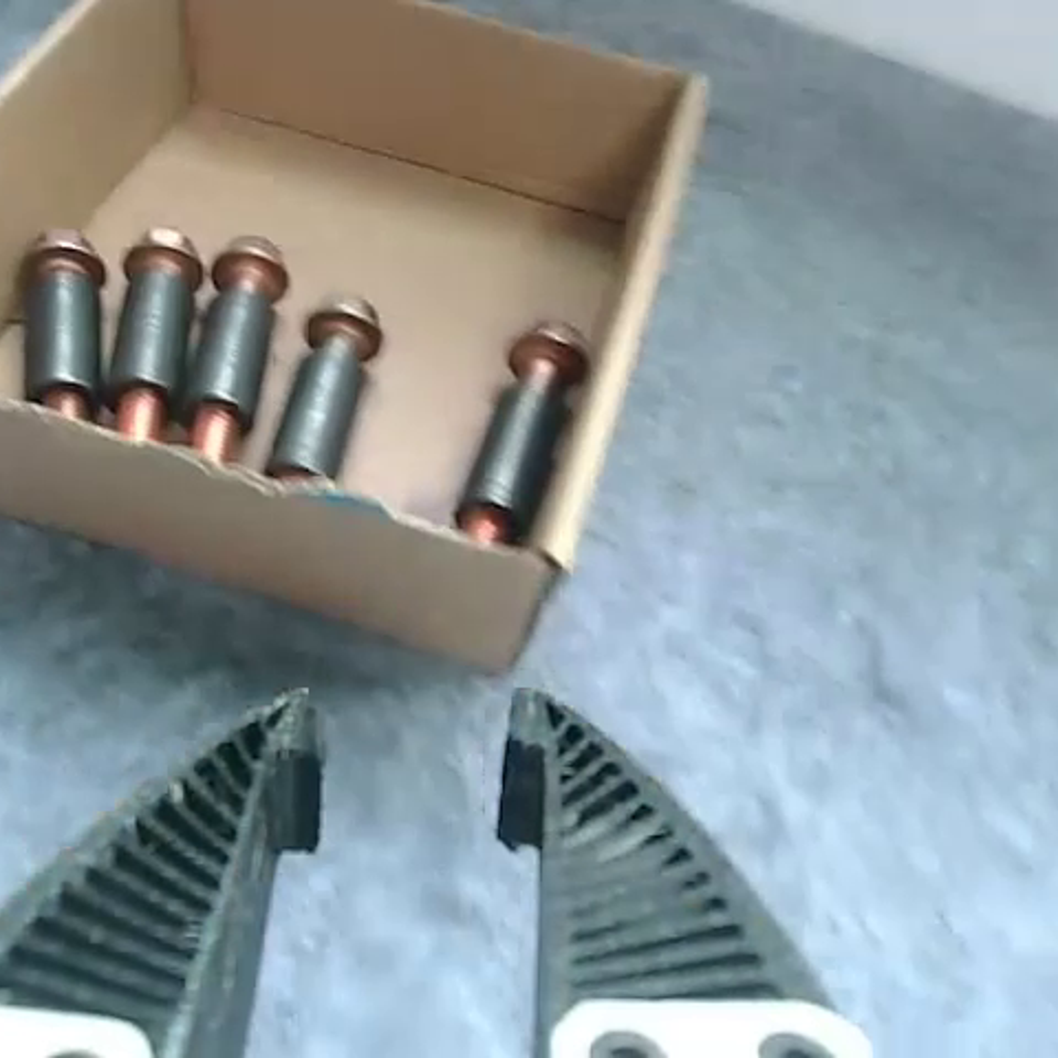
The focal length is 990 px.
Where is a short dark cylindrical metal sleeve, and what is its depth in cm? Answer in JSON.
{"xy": [314, 439], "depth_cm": 22.4}
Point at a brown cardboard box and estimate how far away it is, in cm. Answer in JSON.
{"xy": [474, 175], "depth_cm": 28.6}
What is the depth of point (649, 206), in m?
0.24
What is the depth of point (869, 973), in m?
0.19
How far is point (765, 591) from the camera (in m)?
0.23
